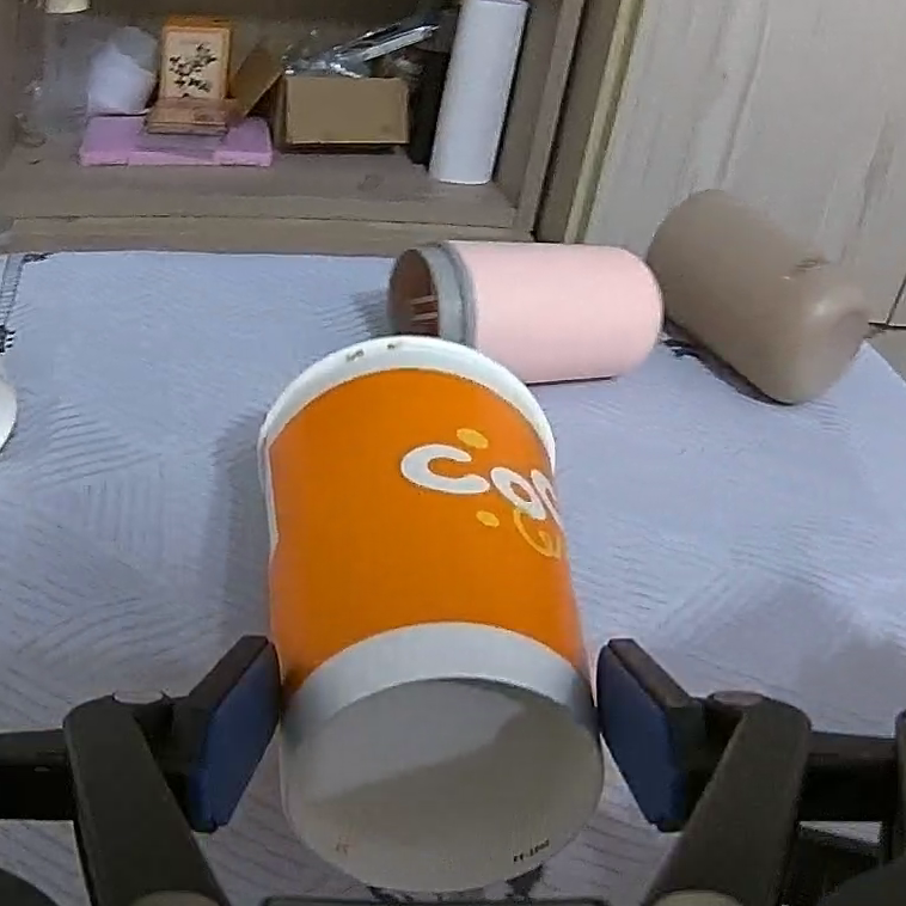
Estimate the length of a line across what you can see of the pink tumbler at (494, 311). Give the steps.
Physical span ≈ 12.2 cm
Edge pixels: (388, 309), (662, 315)
Span in pixels = √((662 − 388)² + (315 − 309)²) = 274 px
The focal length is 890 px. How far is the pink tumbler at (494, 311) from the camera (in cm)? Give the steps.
Depth = focal length × physical span ÷ span in pixels = 890 × 12.2 ÷ 274 = 39.6 cm
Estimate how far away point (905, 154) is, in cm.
73.5
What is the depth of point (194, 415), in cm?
34.1
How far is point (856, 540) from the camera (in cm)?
34.8
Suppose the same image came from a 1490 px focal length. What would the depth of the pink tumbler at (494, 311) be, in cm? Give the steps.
Depth = focal length × physical span ÷ span in pixels = 1490 × 12.2 ÷ 274 = 66.3 cm
